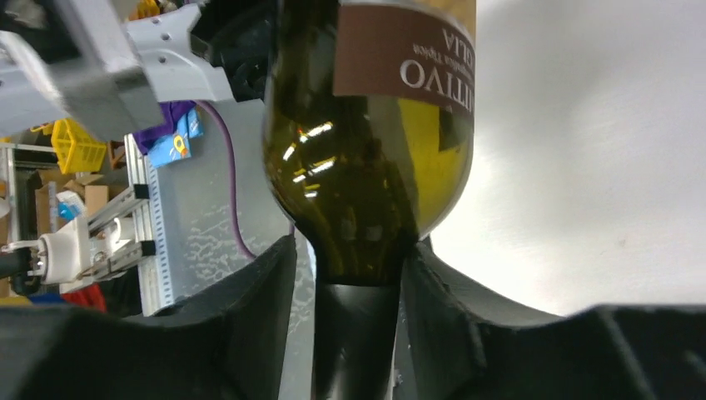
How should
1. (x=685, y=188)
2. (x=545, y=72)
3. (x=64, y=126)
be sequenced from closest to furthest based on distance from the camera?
(x=685, y=188), (x=545, y=72), (x=64, y=126)

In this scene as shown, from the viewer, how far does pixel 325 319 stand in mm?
116

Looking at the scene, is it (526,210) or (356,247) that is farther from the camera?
(526,210)

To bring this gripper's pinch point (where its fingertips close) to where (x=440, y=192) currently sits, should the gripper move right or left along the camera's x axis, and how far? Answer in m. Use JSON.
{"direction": "right", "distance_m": 0.030}

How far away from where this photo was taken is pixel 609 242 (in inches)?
10.05

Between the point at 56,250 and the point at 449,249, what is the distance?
0.83 meters

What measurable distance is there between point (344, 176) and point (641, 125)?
0.25m

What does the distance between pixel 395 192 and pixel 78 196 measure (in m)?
2.96

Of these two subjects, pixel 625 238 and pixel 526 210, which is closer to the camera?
pixel 625 238

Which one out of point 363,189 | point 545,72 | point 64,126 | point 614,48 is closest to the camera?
point 363,189

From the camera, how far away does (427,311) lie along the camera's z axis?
0.10 meters

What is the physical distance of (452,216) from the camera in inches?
12.83

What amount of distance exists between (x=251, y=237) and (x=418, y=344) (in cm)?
41.3

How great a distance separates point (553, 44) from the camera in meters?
0.28

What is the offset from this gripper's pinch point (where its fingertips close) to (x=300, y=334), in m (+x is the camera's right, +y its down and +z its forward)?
(-0.060, 0.145, 0.288)

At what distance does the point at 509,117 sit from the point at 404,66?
229mm

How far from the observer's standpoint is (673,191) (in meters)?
0.23

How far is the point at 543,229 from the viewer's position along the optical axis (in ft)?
0.92

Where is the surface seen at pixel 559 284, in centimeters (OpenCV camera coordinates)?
(15.9, 6.4, 27.4)

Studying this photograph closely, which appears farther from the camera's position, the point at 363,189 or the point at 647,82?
the point at 647,82

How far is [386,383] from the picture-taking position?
118 mm

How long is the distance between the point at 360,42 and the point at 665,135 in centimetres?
24.8

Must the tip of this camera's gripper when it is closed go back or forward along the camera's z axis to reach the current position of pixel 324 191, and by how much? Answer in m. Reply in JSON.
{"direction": "back", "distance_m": 0.042}

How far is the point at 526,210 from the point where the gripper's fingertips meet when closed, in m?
0.20

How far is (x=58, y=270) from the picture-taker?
745mm

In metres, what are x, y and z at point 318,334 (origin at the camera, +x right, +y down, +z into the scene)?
(-0.011, 0.044, 0.119)

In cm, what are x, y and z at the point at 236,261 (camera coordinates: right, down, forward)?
(-16.1, 8.4, 50.7)
